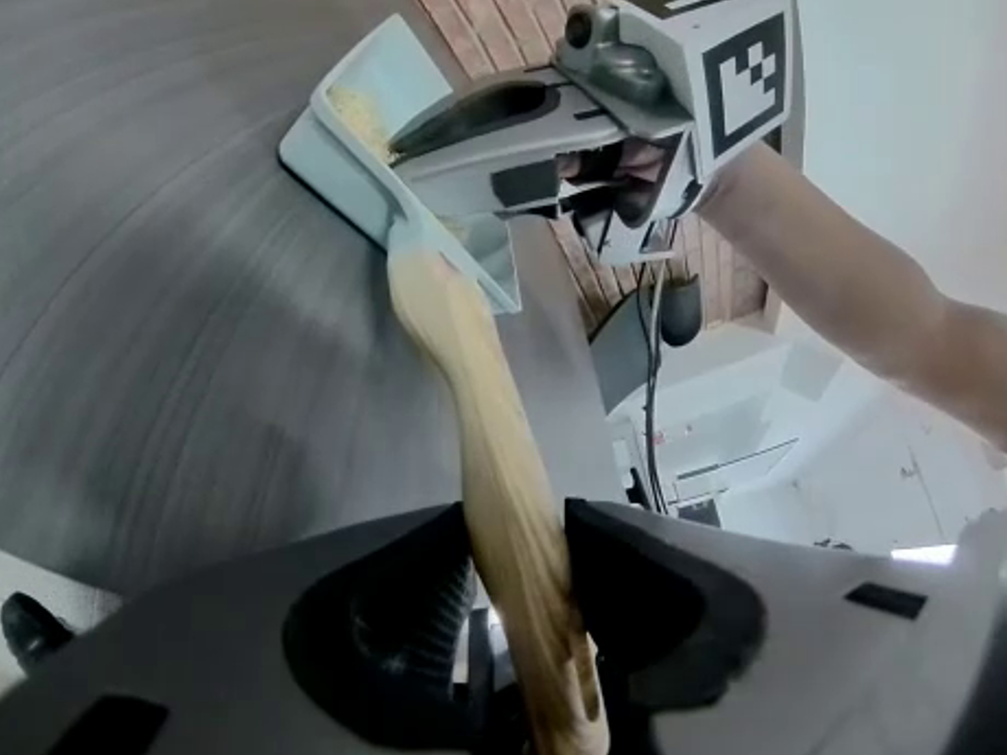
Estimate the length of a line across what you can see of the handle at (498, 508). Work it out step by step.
Physical size ≈ 2.4 cm
Opposite edges: (466, 518), (550, 492)
Size in the image = √((550 − 466)² + (518 − 492)²) = 88 px
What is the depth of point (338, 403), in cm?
10.5
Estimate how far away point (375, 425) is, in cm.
11.8
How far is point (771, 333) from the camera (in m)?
1.152
